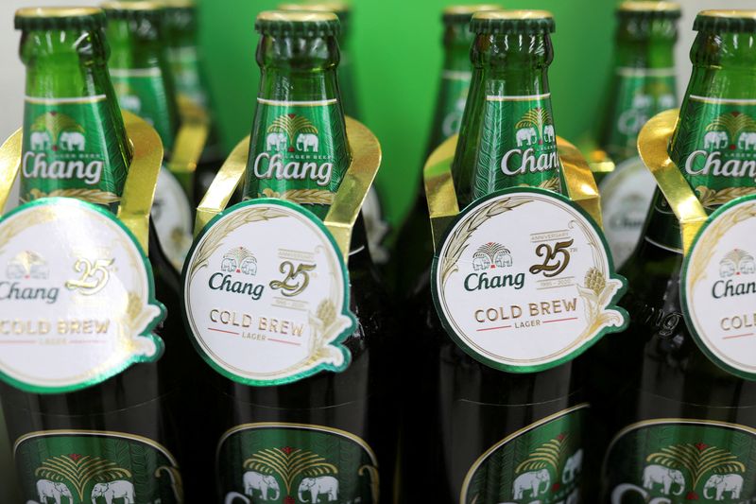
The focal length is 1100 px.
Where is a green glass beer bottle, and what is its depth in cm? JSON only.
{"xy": [458, 381], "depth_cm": 42.3}
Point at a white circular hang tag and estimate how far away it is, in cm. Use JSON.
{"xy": [526, 282], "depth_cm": 40.4}
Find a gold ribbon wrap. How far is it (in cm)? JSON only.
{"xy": [342, 197], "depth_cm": 40.7}
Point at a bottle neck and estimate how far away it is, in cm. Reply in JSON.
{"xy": [299, 123], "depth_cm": 40.7}
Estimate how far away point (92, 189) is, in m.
0.409
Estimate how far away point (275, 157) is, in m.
0.409
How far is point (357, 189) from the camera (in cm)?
41.0
